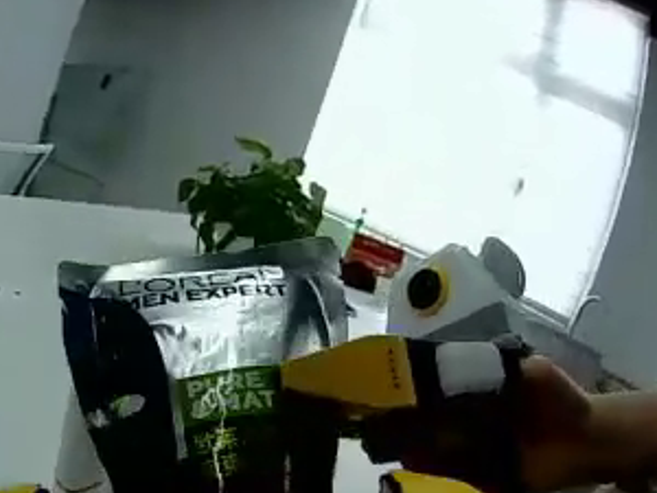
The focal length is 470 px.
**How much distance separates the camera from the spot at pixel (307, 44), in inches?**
108.2 in

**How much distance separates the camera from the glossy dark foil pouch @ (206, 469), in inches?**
4.8 in

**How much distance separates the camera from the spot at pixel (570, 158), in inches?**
89.5 in

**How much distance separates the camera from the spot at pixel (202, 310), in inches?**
6.0 in

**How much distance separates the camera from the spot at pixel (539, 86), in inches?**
91.5 in

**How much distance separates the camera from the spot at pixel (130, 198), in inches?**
124.1 in

